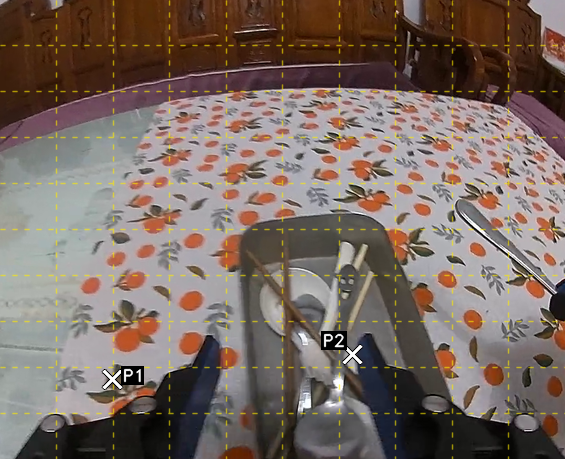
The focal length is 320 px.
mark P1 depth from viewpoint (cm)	22.1
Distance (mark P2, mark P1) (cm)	19.7
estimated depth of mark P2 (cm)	21.5
